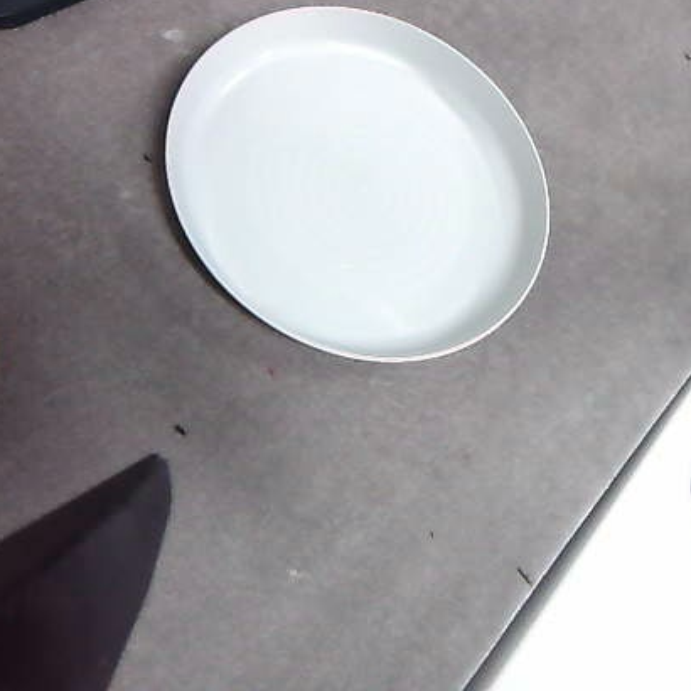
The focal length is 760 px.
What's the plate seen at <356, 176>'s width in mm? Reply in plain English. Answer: Around 186mm, I'd say.
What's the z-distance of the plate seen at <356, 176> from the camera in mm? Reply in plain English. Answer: About 374mm.
